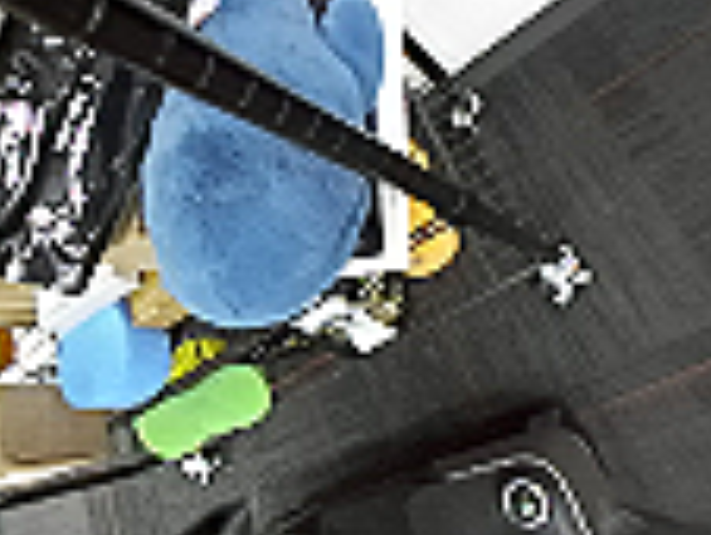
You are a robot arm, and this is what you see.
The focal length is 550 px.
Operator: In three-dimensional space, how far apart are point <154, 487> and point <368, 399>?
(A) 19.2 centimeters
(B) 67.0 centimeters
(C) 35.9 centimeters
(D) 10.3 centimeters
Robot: (B) 67.0 centimeters
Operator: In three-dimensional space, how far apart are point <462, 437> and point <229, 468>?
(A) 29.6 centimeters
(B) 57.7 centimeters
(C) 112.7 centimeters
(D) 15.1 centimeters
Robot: (B) 57.7 centimeters
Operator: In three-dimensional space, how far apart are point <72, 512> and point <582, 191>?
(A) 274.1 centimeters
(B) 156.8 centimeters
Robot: (B) 156.8 centimeters
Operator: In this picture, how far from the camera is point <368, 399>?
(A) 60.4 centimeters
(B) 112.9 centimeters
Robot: (B) 112.9 centimeters
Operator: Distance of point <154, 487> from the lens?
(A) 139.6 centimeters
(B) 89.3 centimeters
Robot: (A) 139.6 centimeters
